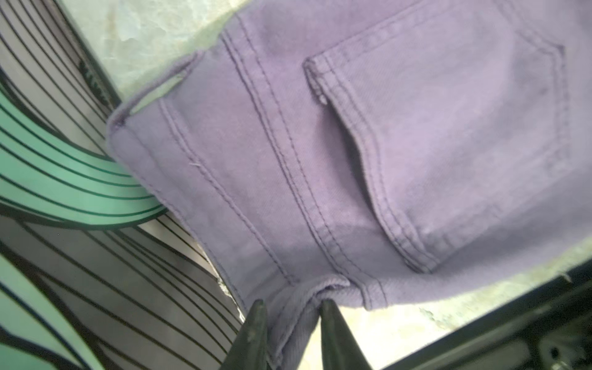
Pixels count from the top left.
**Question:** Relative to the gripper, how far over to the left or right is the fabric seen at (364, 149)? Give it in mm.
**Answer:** Right by 36 millimeters.

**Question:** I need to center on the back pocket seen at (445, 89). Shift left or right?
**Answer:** Right.

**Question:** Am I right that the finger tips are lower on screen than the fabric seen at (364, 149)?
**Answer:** Yes.

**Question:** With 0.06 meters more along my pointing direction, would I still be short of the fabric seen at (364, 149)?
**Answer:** No.

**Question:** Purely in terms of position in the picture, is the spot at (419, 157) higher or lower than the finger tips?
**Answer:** Higher.

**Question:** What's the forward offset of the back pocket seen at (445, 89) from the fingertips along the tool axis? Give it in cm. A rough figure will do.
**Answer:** About 5 centimeters.

